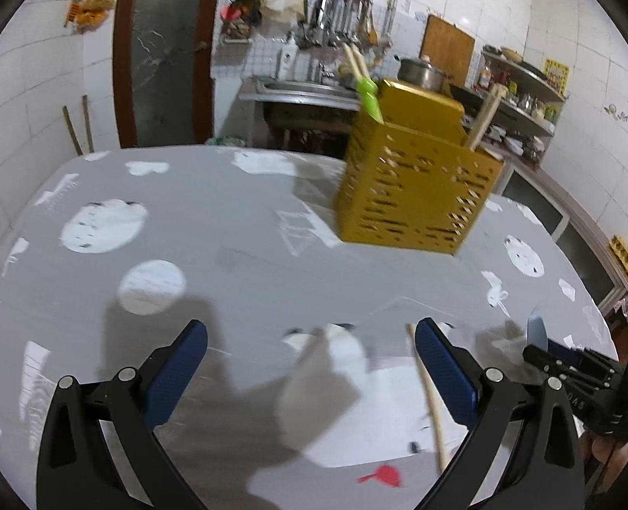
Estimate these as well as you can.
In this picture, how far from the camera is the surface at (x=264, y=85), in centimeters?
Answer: The surface at (x=264, y=85) sits about 87.2 centimeters away.
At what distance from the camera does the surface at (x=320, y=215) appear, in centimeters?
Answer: The depth is 28.0 centimeters.
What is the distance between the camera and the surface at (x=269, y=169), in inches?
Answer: Roughly 12.9 inches from the viewpoint.
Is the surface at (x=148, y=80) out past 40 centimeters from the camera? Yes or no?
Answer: yes
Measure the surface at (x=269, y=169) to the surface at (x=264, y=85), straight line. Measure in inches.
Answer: About 32.1 inches.
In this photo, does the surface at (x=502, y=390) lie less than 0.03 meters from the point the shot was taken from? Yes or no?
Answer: no
